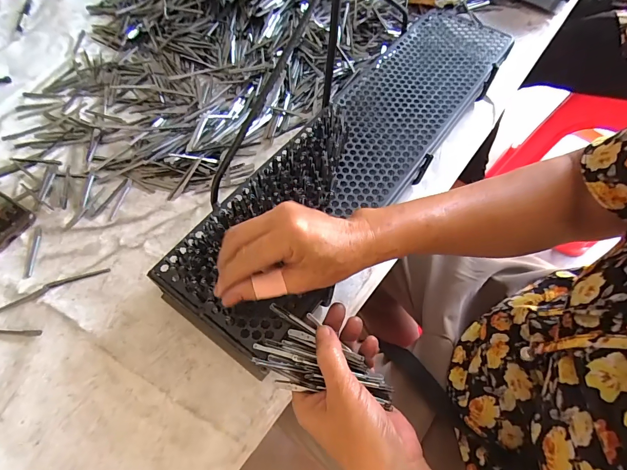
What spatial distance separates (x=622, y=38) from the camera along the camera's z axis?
30.09 inches

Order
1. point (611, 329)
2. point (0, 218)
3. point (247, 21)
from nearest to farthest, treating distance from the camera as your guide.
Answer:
point (611, 329) < point (0, 218) < point (247, 21)

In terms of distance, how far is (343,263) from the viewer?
273 millimetres

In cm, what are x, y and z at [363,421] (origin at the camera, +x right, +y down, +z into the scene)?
(3.4, 12.7, 23.5)

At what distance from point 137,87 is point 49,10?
0.990 ft

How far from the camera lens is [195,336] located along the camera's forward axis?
361 millimetres

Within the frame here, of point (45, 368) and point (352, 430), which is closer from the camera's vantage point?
point (352, 430)

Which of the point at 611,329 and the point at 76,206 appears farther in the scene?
the point at 76,206

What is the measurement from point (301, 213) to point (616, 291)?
21.6cm

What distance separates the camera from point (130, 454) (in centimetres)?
30.8

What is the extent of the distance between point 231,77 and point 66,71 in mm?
269

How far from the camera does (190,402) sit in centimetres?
32.8

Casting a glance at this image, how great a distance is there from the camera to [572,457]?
0.209 meters

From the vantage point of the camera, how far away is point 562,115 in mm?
949

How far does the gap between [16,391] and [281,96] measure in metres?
0.490

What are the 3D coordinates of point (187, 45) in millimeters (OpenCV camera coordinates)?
(-214, -320, 588)

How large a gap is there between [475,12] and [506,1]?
0.069 metres

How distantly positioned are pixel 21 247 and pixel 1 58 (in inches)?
15.40

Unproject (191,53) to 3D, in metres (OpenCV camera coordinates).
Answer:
(-0.207, -0.306, 0.586)

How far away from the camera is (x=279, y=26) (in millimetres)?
624

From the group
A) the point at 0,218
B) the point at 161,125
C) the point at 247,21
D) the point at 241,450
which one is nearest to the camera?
the point at 241,450

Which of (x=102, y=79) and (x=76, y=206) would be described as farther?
(x=102, y=79)

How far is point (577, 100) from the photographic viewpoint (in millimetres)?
903
